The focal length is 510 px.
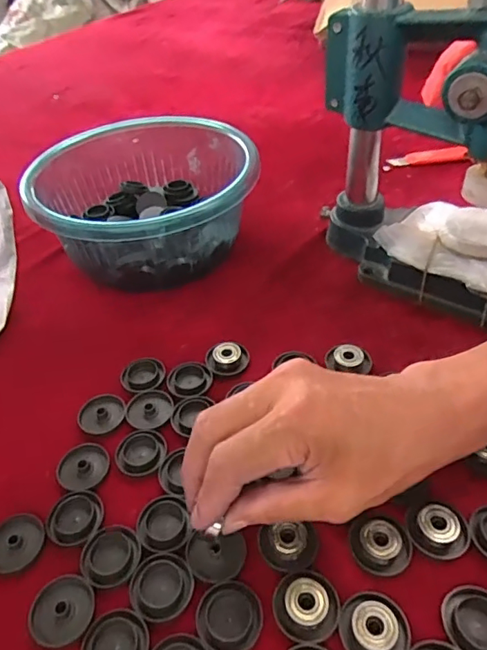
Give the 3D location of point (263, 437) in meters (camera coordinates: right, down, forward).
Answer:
(0.009, 0.051, 0.233)

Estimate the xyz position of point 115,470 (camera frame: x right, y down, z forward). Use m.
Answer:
(-0.083, 0.093, 0.330)

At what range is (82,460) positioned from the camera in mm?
333

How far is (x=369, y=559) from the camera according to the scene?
28.2 cm

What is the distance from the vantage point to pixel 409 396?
0.880 feet

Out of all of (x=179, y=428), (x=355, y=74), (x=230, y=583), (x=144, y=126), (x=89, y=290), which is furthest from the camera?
(x=144, y=126)

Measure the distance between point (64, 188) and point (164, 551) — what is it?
0.381m

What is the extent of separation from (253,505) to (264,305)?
0.673 feet

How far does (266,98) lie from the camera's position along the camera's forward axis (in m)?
0.775

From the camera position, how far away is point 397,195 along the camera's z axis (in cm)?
55.5

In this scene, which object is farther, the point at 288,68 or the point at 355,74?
the point at 288,68

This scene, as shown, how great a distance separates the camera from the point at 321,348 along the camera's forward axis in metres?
0.398

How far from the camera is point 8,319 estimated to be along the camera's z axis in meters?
0.432

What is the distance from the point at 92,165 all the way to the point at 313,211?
0.243 metres

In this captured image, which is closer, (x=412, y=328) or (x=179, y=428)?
(x=179, y=428)

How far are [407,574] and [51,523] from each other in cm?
20.3

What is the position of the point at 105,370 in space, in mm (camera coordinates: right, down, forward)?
(-105, 34, 386)

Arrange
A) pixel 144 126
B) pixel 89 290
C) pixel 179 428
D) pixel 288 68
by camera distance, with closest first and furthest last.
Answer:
1. pixel 179 428
2. pixel 89 290
3. pixel 144 126
4. pixel 288 68

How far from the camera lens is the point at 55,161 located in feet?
1.635

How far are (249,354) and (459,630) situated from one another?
0.694 ft

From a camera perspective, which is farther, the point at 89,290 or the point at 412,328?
the point at 89,290

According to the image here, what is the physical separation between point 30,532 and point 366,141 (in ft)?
1.261

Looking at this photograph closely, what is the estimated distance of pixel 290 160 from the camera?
0.651m
